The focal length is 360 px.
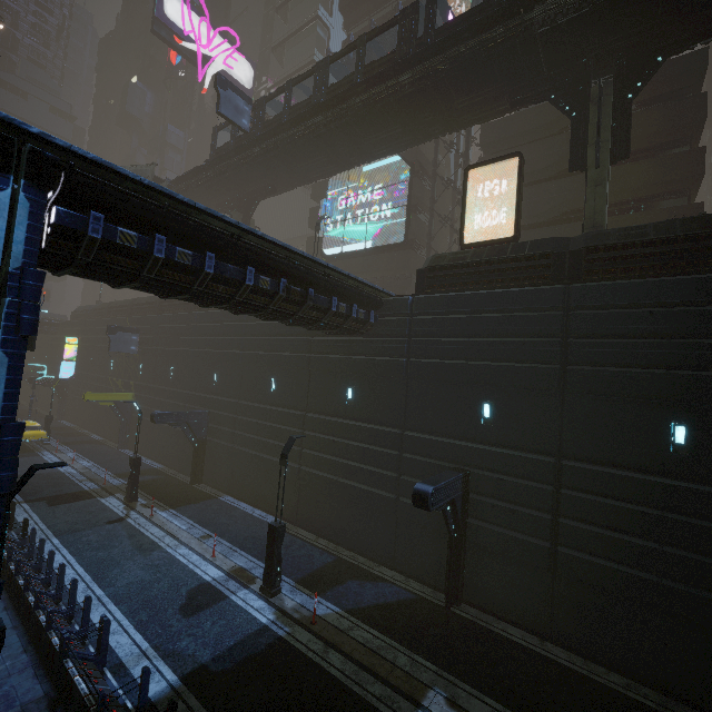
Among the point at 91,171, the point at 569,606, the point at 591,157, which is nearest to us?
the point at 91,171

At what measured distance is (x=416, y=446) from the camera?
49.4 ft

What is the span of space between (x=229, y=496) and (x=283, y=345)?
10.2 meters

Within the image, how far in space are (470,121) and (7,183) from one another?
21519mm

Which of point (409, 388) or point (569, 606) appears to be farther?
point (409, 388)

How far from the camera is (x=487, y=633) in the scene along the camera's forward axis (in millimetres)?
11859

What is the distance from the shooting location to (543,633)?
11.9m

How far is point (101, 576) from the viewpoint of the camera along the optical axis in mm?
13117

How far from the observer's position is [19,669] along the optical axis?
29.8 feet

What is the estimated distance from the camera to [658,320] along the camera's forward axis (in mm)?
10758

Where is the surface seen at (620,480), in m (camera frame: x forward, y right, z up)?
(10.93, 8.11, -3.81)

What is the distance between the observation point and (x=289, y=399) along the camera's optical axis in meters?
20.2

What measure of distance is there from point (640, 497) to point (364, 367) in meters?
11.0

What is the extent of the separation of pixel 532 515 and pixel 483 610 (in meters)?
4.17

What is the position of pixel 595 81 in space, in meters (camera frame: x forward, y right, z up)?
(17.08, 11.50, 13.16)

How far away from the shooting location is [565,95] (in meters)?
16.3

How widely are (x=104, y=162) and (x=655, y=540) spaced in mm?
17015

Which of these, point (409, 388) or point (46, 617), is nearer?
point (46, 617)

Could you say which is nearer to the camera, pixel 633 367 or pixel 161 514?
pixel 633 367

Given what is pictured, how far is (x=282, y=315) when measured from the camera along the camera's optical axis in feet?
44.4

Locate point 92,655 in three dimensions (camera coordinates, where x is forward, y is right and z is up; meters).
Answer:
(9.23, -6.82, -7.77)

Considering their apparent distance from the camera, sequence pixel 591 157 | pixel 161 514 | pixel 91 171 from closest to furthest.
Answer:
pixel 91 171
pixel 591 157
pixel 161 514

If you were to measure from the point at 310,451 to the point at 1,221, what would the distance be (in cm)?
1482
